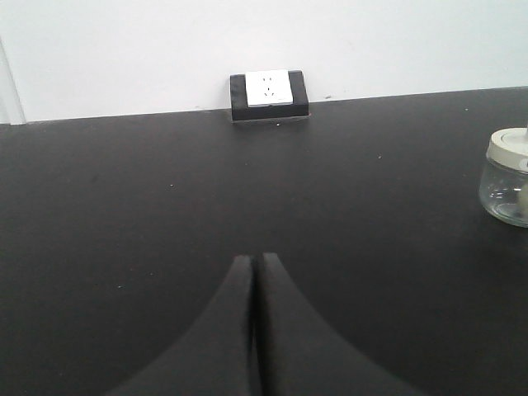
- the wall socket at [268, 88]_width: 0.085 metres.
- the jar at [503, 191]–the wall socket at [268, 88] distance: 0.475 metres.
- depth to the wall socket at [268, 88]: 0.773 metres.
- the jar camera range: 0.390 metres.
